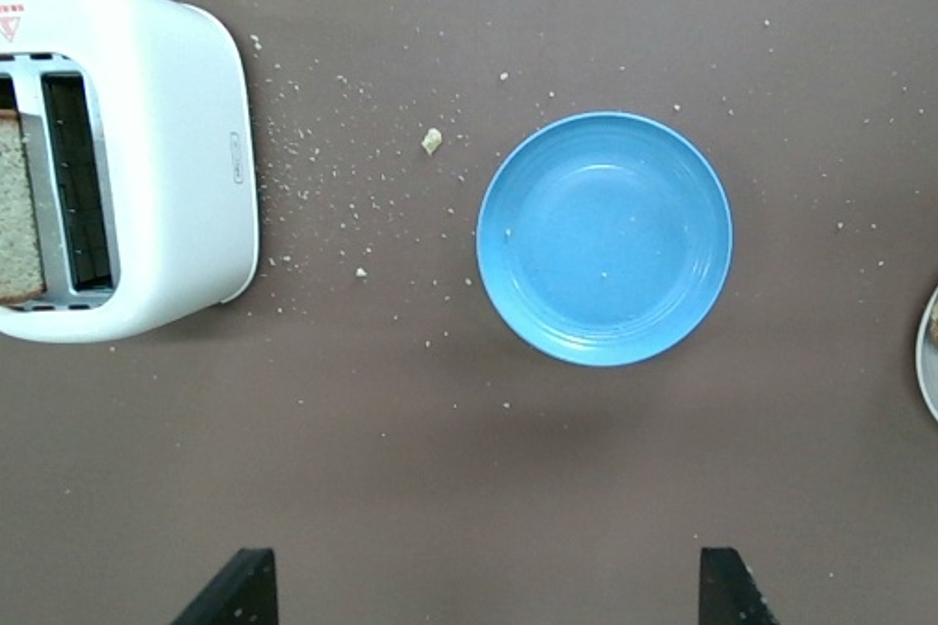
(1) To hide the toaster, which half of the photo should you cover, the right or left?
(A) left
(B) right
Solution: (A) left
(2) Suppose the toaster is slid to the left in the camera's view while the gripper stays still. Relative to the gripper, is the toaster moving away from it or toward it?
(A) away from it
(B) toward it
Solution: (A) away from it
